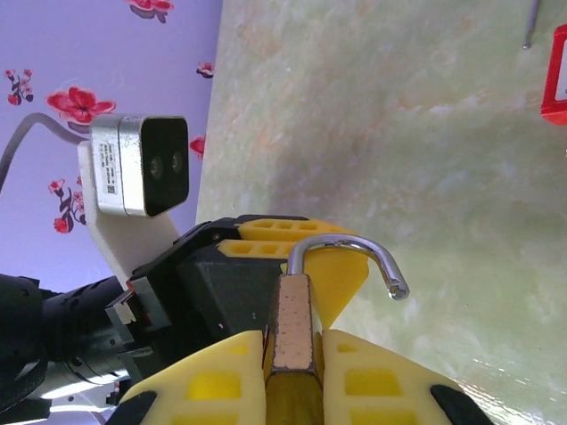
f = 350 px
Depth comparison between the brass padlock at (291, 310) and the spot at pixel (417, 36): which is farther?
The spot at pixel (417, 36).
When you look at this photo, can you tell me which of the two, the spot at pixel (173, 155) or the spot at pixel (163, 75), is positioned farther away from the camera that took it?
The spot at pixel (163, 75).
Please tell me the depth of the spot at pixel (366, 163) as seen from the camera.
302 mm.
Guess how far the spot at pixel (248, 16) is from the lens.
578 mm.
